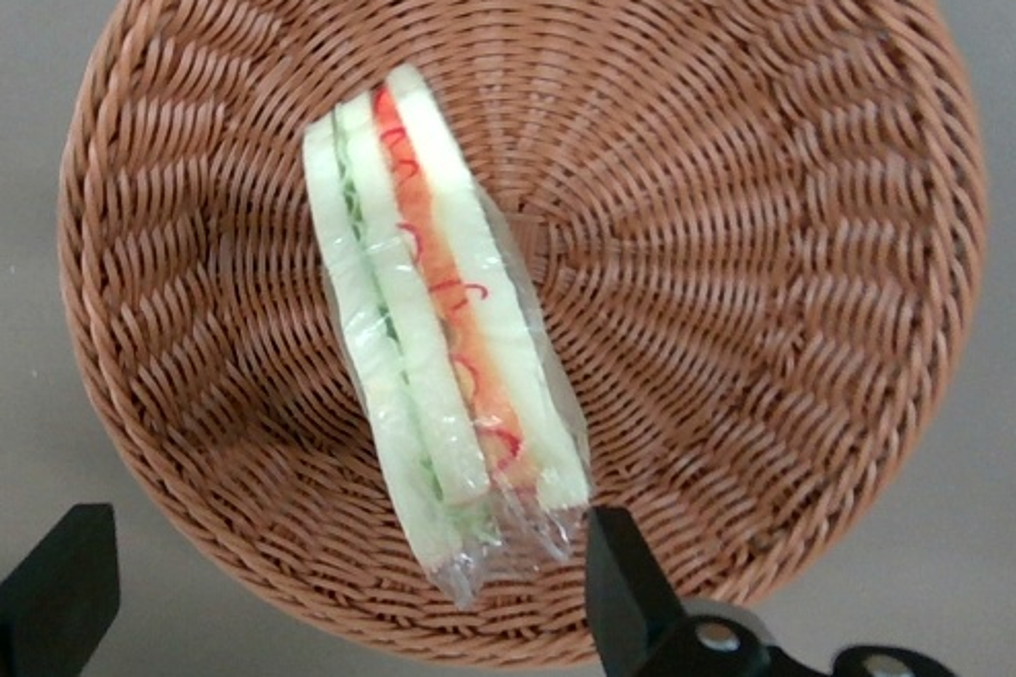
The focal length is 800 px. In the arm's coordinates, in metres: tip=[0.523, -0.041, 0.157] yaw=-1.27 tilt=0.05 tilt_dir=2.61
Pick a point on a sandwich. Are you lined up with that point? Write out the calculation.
Sandwich: at (443, 338)
Spot straight below the gripper: (374, 437)
Offset right in the picture: about 0.018 m
Offset up in the picture: about 0.023 m
Picture right, in the arm's axes = (cos(yaw), sin(yaw)) = (cos(-1.27), sin(-1.27)) = (0.296, -0.955)
Picture up, in the arm's axes = (-sin(yaw), cos(yaw)) = (0.955, 0.296)
Move = offset right * picture right + offset up * picture up = 0.018 * (0.296, -0.955) + 0.023 * (0.955, 0.296) = (0.027, -0.010) m
New position = tip + move = (0.523, -0.041) + (0.027, -0.010) = (0.550, -0.051) m
Length of the move = sqrt(0.027^2 + (-0.010)^2) = 0.029 m
Lined up (within 0.02 m)? 0.029 >= 0.02, so no
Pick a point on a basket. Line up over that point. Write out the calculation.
Basket: at (741, 68)
Spot straight below the gripper: (374, 437)
Offset right in the picture: about 0.122 m
Offset up in the picture: about 0.094 m
Picture right, in the arm's axes = (cos(yaw), sin(yaw)) = (cos(-1.27), sin(-1.27)) = (0.296, -0.955)
Picture up, in the arm's axes = (-sin(yaw), cos(yaw)) = (0.955, 0.296)
Move = offset right * picture right + offset up * picture up = 0.122 * (0.296, -0.955) + 0.094 * (0.955, 0.296) = (0.126, -0.089) m
New position = tip + move = (0.523, -0.041) + (0.126, -0.089) = (0.649, -0.130) m
Length of the move = sqrt(0.126^2 + (-0.089)^2) = 0.154 m
Lined up already (within 0.02 m)? 0.154 >= 0.02, so no
